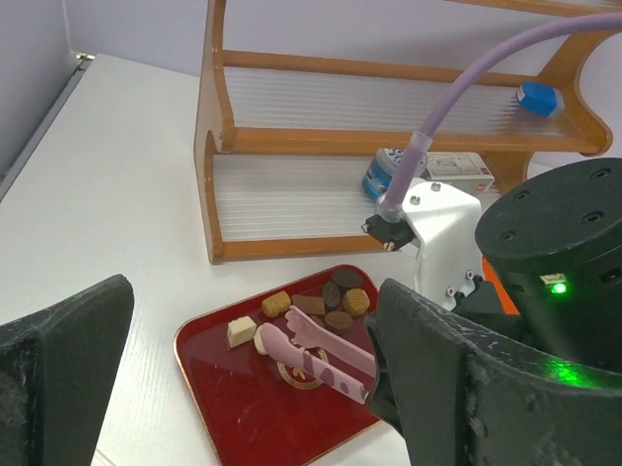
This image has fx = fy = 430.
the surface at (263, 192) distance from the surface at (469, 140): 25.9 centimeters
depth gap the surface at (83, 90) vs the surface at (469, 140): 8.8 centimeters
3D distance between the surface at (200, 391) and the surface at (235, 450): 6.2 centimeters
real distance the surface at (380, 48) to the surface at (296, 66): 19.9 centimeters
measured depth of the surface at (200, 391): 40.0 centimeters
